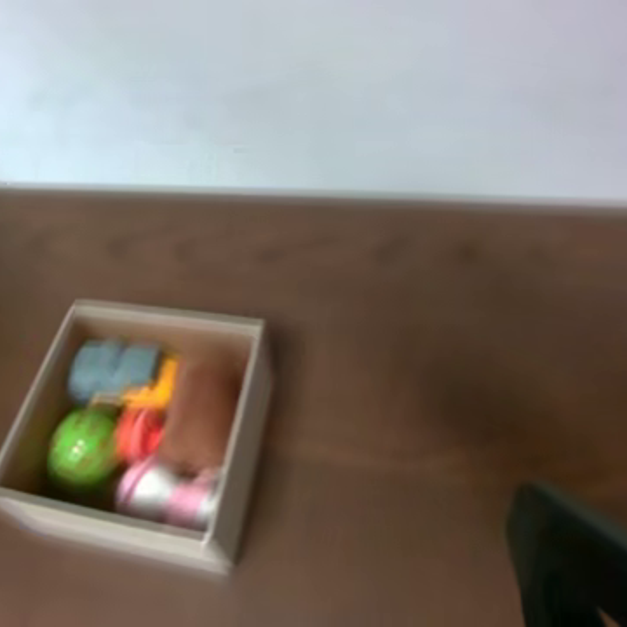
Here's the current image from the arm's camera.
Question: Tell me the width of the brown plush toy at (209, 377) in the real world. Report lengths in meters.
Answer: Around 0.056 m, I'd say.

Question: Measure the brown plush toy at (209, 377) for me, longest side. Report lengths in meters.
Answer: 0.103 m.

